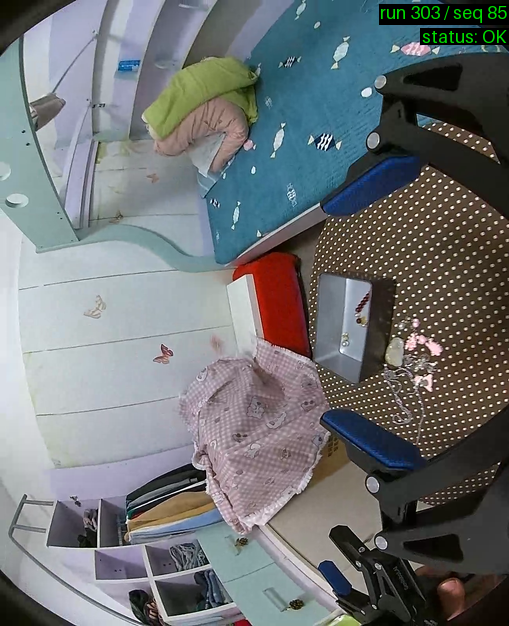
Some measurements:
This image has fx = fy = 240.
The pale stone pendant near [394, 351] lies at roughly 301 mm from the camera.
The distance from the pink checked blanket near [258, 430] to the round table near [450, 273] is 823 mm.
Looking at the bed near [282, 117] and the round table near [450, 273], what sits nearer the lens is the round table.
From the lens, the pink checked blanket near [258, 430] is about 840 mm away.
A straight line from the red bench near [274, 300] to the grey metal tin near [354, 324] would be 1005 mm long.
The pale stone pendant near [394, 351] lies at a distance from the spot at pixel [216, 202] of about 1452 mm.
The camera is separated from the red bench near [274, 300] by 1370 mm.
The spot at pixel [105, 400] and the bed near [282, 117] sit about 1760 mm from each other.
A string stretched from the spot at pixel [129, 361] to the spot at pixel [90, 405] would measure 398 mm.
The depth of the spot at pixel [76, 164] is 1104 mm.
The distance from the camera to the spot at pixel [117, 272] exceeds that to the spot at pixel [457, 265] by 1094 mm.
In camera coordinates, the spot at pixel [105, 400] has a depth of 1190 mm.
